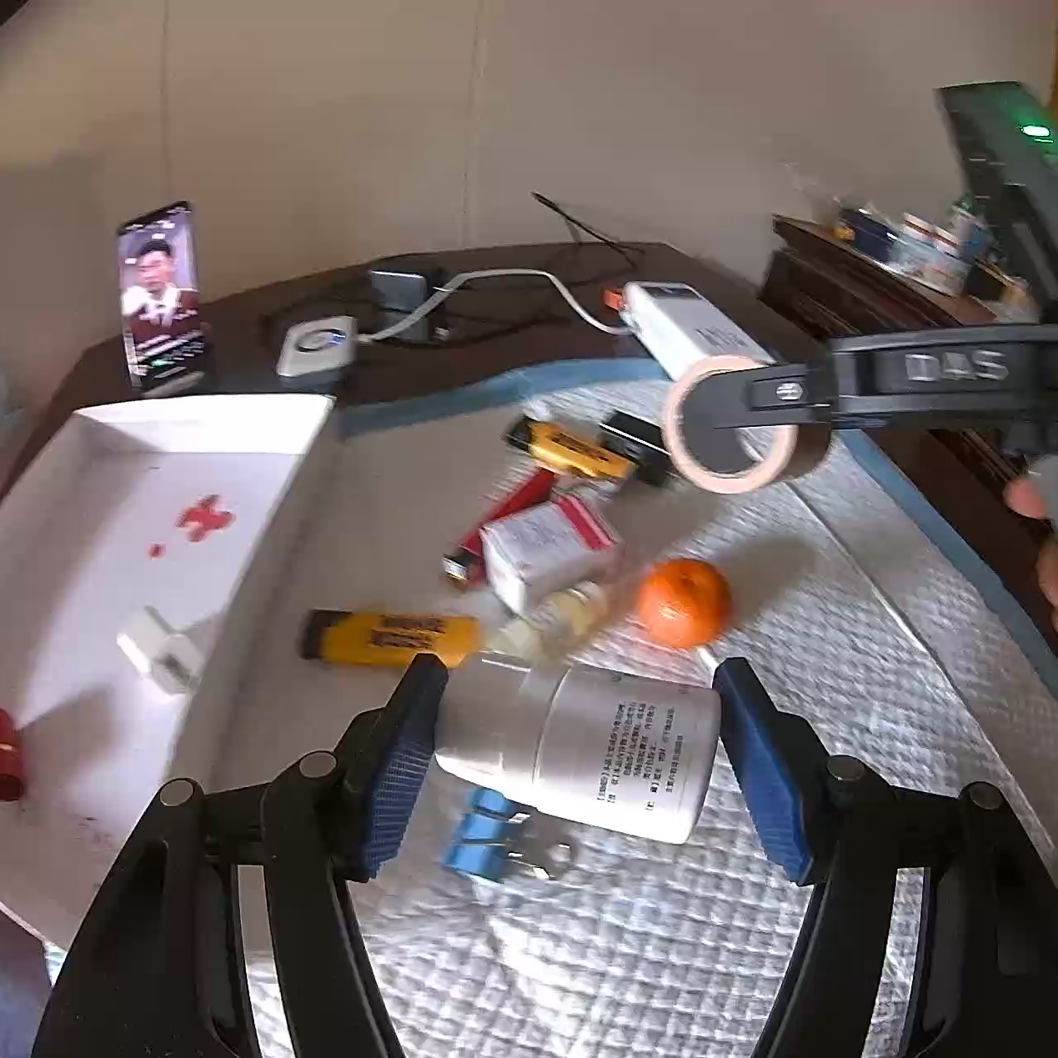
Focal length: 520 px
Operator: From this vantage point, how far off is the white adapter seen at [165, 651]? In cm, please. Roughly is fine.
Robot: 16 cm.
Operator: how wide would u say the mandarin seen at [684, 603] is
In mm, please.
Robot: 41 mm.
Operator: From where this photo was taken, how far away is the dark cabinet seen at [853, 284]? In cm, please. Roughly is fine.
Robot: 64 cm.
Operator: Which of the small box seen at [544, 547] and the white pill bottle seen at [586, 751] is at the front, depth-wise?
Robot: The white pill bottle.
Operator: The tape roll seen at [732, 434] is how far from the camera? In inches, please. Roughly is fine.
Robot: 7 in.
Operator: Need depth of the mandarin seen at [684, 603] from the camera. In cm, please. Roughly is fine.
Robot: 21 cm.
